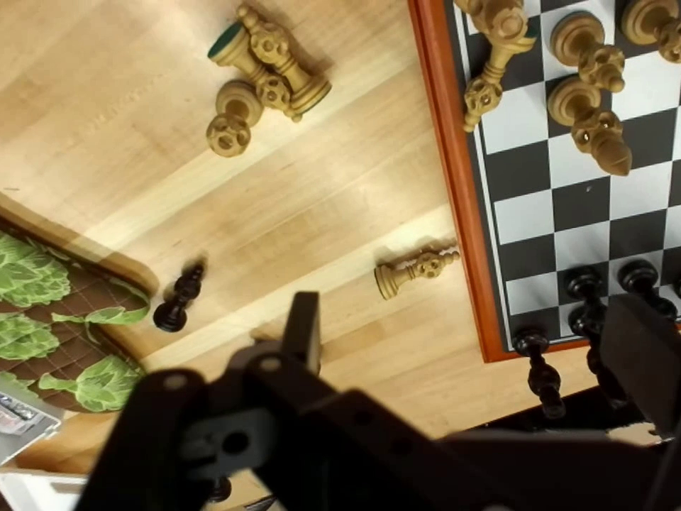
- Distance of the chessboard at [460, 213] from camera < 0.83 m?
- yep
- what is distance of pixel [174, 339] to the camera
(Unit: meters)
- Approximately 0.497 m.
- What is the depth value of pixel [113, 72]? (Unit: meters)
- I'd estimate 0.342 m.
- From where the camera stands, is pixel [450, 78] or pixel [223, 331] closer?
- Pixel [450, 78] is in front.
